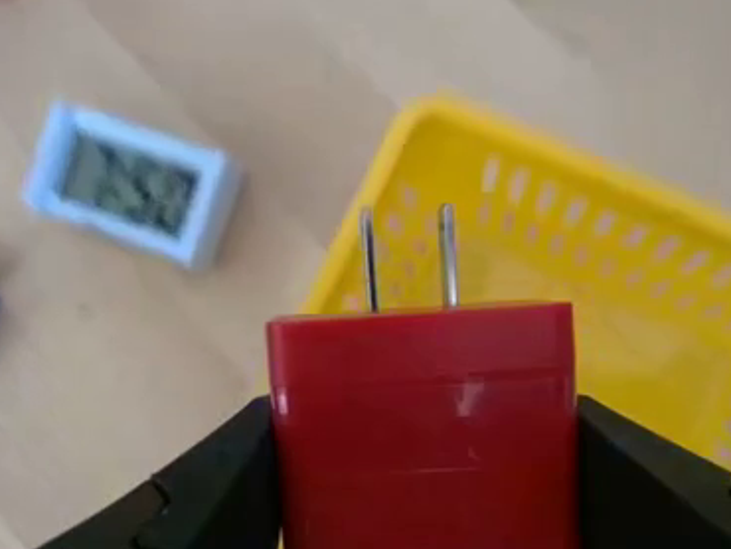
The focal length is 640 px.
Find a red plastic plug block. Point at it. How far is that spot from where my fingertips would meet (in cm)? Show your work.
Where the fingertips would meet: pixel (432, 426), depth ≈ 10.9 cm
Red plastic plug block: pixel (423, 397), depth ≈ 9.2 cm
Forward = object depth - fingertip depth = 9.2 - 10.9 = -1.7 cm
Right of the fingertips ≈ -0.3 cm
Down from the fingertips ≈ -0.7 cm
Straight-line distance = √(forward² + right² + down²) = √((-1.7)² + (-0.3)² + (-0.7)²) = 1.9 cm
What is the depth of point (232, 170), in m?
0.195
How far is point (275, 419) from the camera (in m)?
0.093
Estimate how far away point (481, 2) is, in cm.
19.2
